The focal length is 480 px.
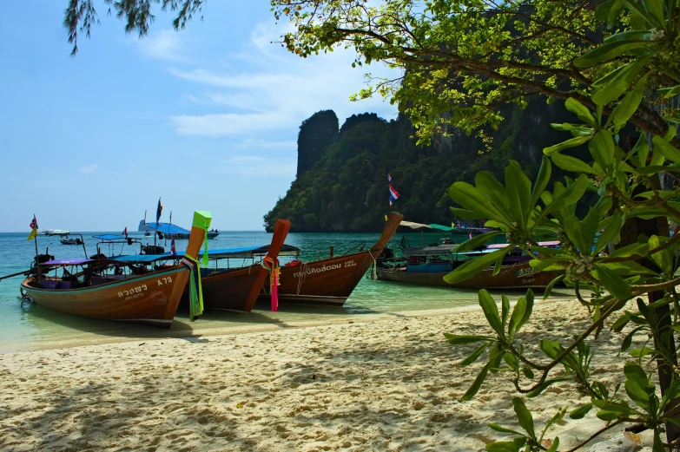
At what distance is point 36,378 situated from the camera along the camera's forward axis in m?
4.44

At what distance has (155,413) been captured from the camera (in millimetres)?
3203

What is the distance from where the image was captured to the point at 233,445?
260 centimetres

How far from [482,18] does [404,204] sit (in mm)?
64360

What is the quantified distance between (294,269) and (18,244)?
80010 mm

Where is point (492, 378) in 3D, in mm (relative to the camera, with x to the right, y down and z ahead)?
(1077, 1077, 3352)

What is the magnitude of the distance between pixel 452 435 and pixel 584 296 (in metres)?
10.9

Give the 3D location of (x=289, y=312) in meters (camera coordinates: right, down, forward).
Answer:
(-1.13, 1.95, 10.69)

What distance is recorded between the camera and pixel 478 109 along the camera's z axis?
243 inches

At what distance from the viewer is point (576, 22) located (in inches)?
305

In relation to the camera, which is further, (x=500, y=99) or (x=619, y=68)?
(x=500, y=99)

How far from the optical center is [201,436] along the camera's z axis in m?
2.76

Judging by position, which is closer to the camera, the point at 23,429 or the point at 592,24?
the point at 23,429

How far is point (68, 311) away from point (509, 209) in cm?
1133

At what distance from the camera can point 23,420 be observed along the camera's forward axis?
3.21 metres

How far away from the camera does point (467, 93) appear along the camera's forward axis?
705 cm

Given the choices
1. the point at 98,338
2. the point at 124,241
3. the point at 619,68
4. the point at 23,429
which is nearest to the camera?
the point at 619,68

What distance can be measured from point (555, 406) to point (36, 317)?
1115cm

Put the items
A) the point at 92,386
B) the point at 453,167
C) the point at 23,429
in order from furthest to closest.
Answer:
the point at 453,167 > the point at 92,386 > the point at 23,429

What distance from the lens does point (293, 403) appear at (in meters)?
3.20

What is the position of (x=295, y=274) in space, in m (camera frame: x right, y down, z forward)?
(-1.07, 1.17, 11.45)

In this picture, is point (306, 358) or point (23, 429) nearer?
point (23, 429)

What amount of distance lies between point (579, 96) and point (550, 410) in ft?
9.39
